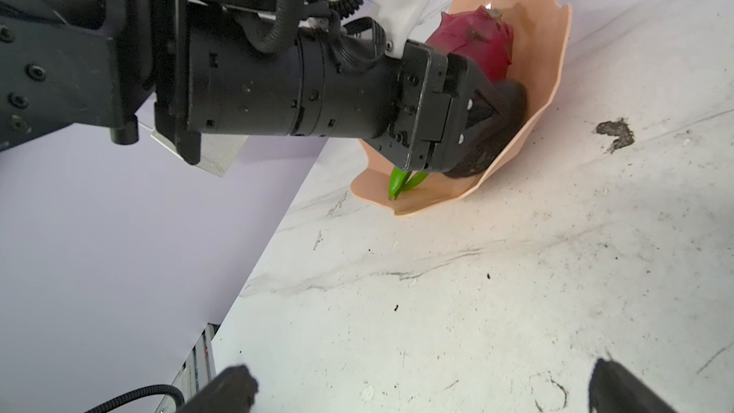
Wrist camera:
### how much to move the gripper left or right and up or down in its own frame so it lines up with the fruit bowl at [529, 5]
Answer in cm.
10.1 centimeters right, 7.3 centimeters up.

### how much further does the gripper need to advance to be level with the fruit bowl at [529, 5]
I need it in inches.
~12.1 inches.

